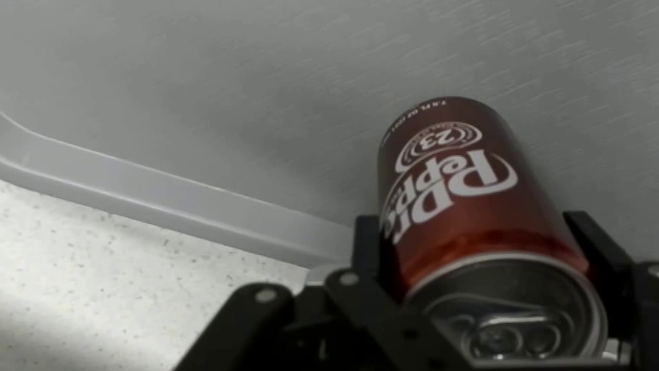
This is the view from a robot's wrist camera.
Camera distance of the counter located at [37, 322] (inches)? I'd estimate 12.7 inches.
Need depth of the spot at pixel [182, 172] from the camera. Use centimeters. I'd say 25.8 centimeters.
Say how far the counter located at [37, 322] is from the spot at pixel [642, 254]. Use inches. It's about 13.2 inches.
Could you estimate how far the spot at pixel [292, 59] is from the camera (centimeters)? 22.4 centimeters.
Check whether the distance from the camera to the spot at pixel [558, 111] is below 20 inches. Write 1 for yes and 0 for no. 1
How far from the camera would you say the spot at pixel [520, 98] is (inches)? I'd estimate 8.7 inches.
